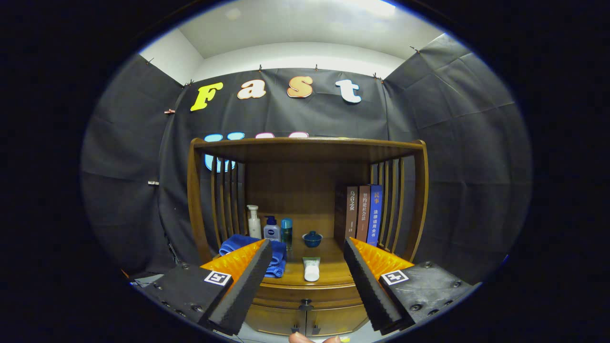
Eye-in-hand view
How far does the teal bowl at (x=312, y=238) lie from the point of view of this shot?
About 57.5 centimeters.
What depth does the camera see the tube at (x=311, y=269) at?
About 38.9 centimeters.
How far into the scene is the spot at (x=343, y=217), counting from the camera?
About 52.9 centimeters.
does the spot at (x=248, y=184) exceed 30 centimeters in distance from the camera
Yes.
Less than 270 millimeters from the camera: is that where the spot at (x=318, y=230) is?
No.
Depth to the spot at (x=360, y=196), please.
About 49.1 centimeters.
